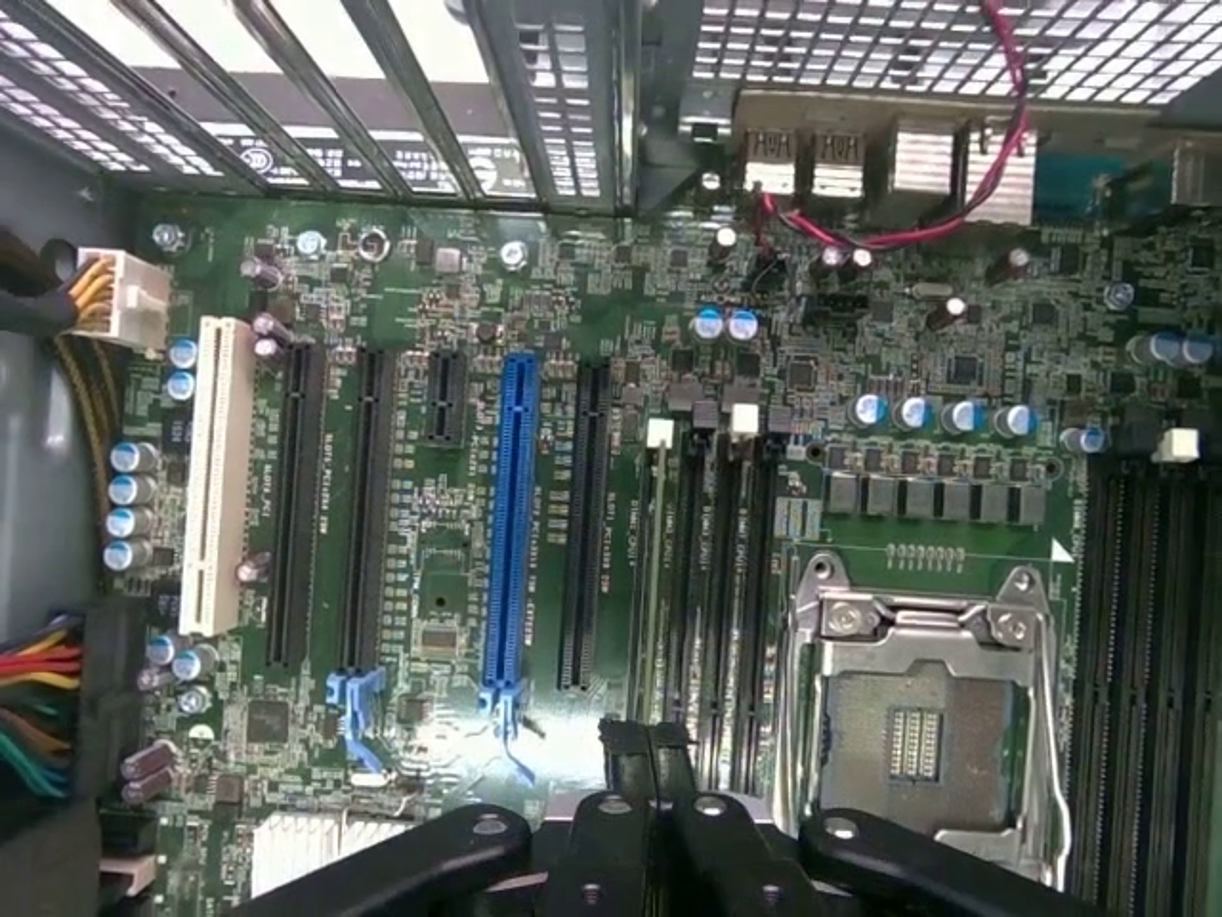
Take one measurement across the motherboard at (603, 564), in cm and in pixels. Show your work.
Actual span: about 26.5 cm
Edge pixels: (146, 555), (1079, 574)
Span in pixels = sqrt((1079 - 146)^2 + (574 - 555)^2) = 933 px
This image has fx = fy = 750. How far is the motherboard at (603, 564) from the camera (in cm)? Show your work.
Distance = focal length * actual span / span in pixels = 750 * 26.5 / 933 = 21.3 cm
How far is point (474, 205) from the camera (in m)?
0.213
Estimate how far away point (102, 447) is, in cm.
21.0
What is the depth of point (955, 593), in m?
0.210
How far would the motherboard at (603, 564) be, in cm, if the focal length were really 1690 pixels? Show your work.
Distance = focal length * actual span / span in pixels = 1690 * 26.5 / 933 = 48.0 cm
